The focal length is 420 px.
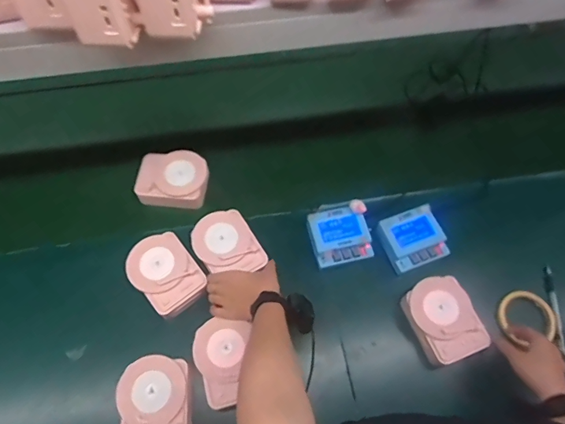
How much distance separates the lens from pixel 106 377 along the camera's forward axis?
2.912ft

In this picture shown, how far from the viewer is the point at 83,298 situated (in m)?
0.868

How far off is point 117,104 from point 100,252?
1.032 feet

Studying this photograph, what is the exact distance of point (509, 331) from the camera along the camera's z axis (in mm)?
692

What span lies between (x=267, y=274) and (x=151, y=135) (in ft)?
1.440

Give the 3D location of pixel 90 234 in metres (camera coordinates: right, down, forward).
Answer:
(-0.408, 0.049, 0.886)

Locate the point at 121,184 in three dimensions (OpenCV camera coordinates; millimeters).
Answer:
(-357, -61, 923)

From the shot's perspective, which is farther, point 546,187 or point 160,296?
point 546,187

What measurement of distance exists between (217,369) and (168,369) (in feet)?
0.248

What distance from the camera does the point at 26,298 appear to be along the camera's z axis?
2.662 ft

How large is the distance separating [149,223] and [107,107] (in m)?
0.263

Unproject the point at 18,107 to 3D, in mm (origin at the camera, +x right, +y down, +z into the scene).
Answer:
(-653, -258, 1030)

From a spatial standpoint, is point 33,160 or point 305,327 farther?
point 33,160

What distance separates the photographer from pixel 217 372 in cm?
63.3

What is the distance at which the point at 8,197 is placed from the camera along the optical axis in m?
0.816

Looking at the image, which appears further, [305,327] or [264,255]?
[264,255]

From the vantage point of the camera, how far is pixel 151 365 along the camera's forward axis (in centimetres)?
64.0

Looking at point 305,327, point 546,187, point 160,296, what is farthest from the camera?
point 546,187

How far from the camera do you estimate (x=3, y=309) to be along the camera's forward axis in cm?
78.7

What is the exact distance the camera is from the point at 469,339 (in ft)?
2.166

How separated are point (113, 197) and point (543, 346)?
33.02 inches

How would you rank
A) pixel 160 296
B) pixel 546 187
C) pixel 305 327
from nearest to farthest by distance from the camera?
pixel 305 327 < pixel 160 296 < pixel 546 187

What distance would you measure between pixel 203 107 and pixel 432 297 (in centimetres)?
58.4
